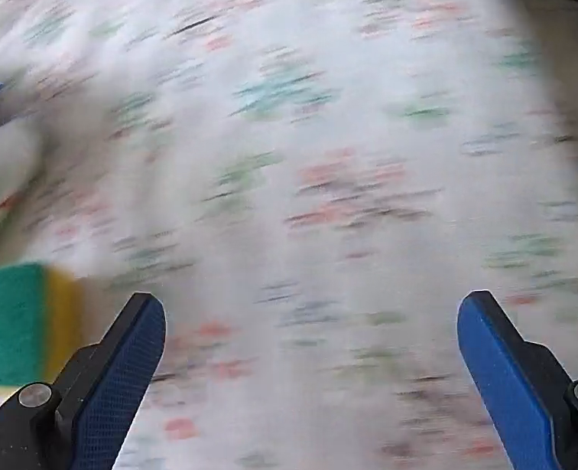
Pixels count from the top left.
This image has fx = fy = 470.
If you measured straight from the surface at (50, 288) to the surface at (391, 41) with a ruler, what would you get? Tell me briefly. Answer: It's about 8.0 inches.
What's the camera's distance to the surface at (85, 1)? Tell me briefly. Answer: Maybe 11.8 inches.
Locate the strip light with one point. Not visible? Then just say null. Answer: null
Which is nearer to the camera, would you say: the sponge or the surface at (125, 9)? Tell me briefly. Not visible? Then just say null. Answer: The sponge is nearer.
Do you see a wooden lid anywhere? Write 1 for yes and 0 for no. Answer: 0
